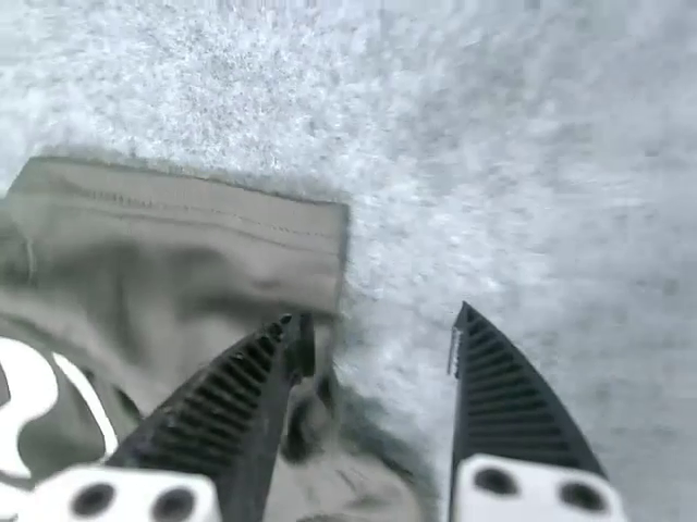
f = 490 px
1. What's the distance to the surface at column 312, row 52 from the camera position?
16.2 cm
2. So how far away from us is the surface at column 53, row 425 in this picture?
20.5 cm
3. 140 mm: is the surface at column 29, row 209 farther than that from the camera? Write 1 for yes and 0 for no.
1
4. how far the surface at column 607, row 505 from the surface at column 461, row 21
13.8 cm
